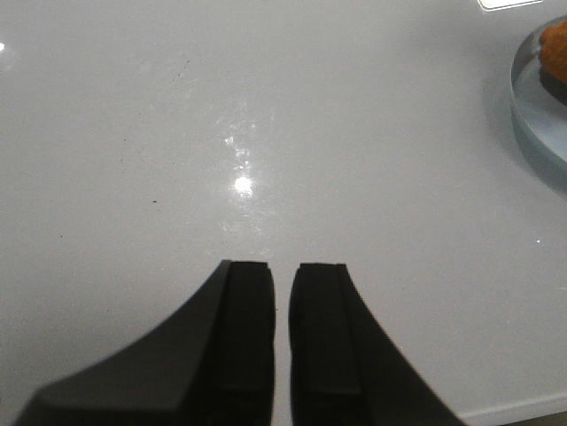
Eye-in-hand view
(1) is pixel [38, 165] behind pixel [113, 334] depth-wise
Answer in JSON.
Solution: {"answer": true}
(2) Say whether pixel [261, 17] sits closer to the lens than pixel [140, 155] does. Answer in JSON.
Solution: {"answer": false}
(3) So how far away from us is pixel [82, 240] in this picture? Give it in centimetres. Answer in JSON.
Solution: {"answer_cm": 33.3}
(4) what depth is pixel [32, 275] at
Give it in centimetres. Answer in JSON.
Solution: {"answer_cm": 32.3}
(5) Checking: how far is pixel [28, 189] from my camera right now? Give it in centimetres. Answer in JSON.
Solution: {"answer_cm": 36.1}
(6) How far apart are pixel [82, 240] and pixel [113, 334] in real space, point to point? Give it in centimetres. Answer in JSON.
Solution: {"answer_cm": 7.9}
